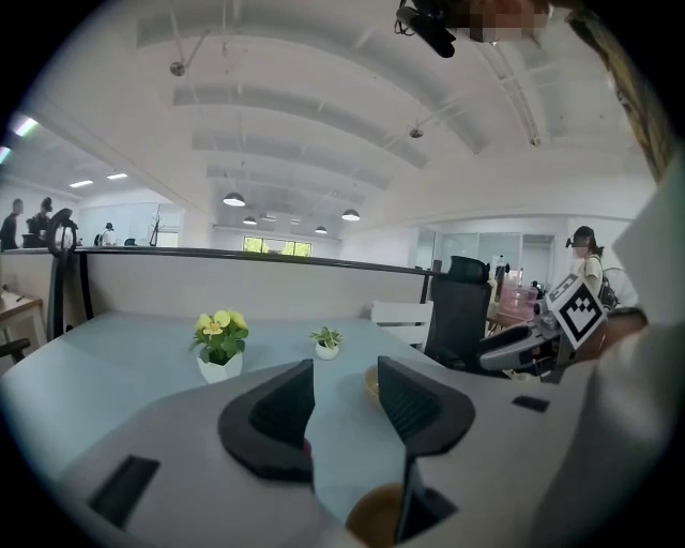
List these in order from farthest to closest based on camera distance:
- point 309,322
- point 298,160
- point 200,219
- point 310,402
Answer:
point 200,219
point 298,160
point 309,322
point 310,402

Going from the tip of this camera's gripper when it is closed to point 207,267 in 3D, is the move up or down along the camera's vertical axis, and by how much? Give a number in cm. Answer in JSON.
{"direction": "up", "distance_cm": 8.5}

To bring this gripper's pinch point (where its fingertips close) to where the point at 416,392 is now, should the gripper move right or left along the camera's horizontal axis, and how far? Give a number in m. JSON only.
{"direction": "right", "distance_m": 0.027}

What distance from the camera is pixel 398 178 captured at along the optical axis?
12.964 feet

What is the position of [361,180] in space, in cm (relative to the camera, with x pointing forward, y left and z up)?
(403.7, -43.9, 262.5)

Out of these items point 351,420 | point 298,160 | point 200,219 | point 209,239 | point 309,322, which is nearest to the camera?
point 351,420

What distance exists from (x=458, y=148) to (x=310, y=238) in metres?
4.885

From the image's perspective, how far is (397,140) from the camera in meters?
2.659

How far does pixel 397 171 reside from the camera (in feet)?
11.969

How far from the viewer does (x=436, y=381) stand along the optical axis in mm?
66

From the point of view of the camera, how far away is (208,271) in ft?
1.563

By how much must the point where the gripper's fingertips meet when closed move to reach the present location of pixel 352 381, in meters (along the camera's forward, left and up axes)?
(0.219, -0.009, -0.188)

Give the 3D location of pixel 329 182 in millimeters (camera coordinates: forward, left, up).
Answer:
(4273, 466, 2706)

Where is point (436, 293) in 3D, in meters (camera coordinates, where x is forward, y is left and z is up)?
(0.964, -0.590, -0.117)

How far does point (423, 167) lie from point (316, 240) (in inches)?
157.61

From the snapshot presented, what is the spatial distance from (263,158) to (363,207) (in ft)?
11.362

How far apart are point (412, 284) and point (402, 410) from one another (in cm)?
92.9

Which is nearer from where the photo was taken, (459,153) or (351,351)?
(351,351)

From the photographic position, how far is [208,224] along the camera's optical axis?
161.36 inches

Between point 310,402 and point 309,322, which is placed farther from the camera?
point 309,322

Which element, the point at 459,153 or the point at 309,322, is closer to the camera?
the point at 309,322

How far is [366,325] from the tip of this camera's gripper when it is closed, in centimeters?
60.1

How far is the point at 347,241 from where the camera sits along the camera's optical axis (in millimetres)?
5689

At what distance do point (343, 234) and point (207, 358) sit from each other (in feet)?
18.901

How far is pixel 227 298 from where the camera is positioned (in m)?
0.518

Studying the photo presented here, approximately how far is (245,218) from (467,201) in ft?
19.514

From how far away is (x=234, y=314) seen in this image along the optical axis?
0.277m
